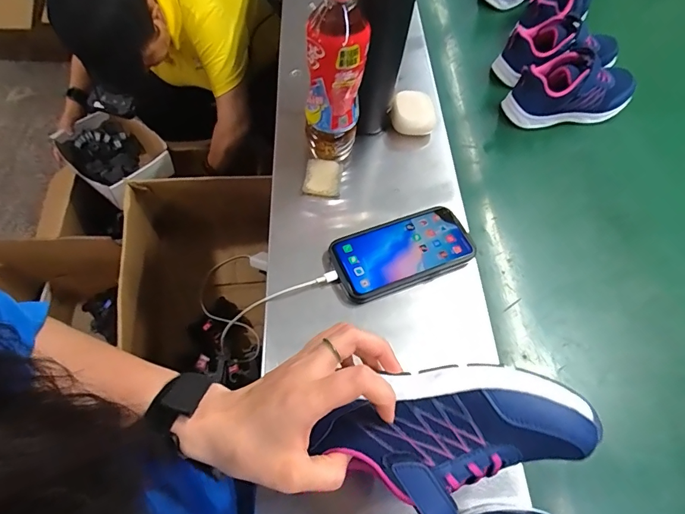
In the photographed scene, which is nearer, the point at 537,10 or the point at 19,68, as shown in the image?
the point at 537,10

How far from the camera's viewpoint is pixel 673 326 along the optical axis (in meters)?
0.480

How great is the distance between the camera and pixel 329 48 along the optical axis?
40.5 cm

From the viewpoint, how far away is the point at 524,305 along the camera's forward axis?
0.484 m

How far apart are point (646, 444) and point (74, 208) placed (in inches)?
51.46

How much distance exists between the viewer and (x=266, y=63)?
984 mm

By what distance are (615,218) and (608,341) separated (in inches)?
7.36

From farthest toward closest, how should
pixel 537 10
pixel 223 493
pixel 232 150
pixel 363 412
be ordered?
pixel 232 150
pixel 537 10
pixel 223 493
pixel 363 412

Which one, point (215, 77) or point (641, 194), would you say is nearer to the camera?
point (641, 194)

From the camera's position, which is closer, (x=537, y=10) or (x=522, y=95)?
(x=522, y=95)

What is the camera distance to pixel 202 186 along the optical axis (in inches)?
32.30

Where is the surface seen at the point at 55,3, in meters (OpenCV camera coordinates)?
(-0.553, -0.486, 0.790)

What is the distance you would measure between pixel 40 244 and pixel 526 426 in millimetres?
938

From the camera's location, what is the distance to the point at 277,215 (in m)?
0.504

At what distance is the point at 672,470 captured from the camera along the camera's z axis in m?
0.406

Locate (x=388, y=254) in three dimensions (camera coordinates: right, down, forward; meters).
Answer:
(0.052, -0.003, 0.461)

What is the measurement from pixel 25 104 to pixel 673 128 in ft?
6.292

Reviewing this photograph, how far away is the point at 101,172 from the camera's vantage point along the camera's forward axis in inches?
39.76

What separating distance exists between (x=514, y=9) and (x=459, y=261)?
59.6 centimetres

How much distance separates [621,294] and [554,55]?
369mm

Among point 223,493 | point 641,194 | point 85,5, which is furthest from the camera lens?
point 85,5

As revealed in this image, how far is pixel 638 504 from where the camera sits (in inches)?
15.47

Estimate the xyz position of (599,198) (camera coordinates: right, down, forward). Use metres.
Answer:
(0.361, -0.082, 0.577)
